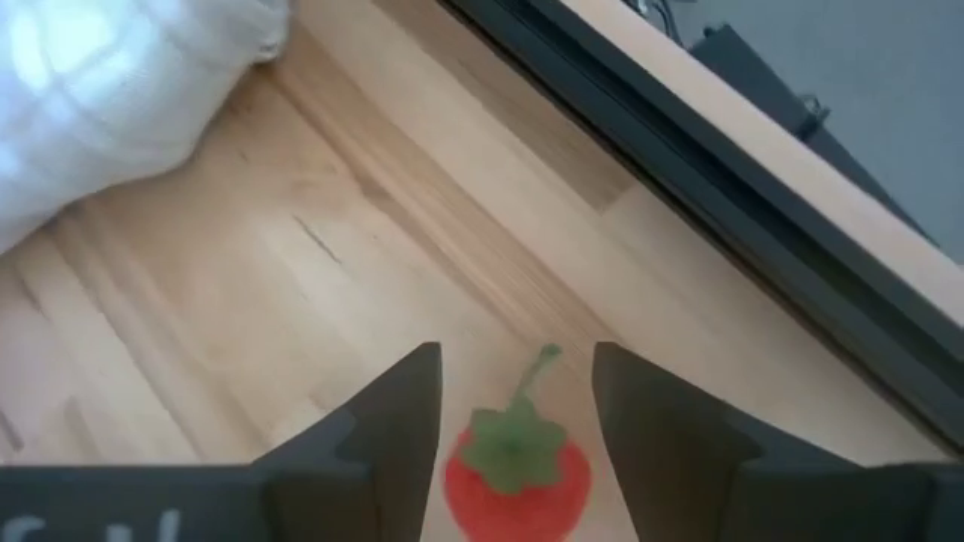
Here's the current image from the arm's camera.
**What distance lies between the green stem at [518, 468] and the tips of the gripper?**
32 millimeters

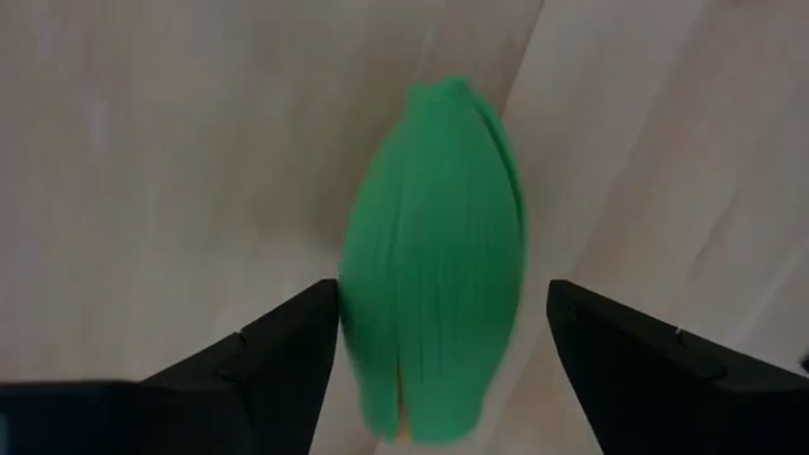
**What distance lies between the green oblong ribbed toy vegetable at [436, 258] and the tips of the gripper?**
22 millimeters

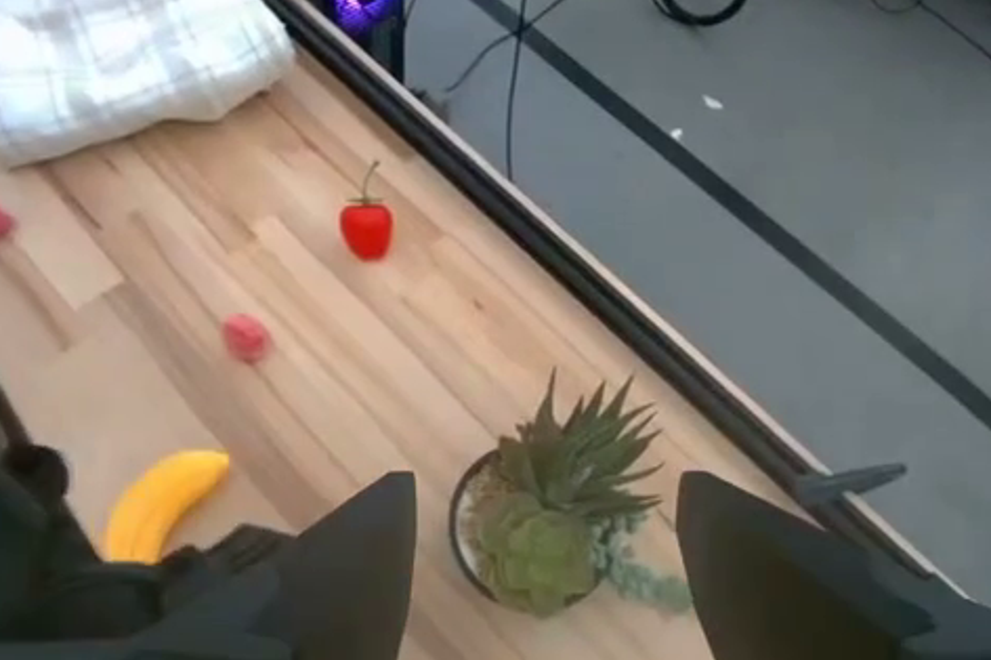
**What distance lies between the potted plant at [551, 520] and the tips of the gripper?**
287 millimeters

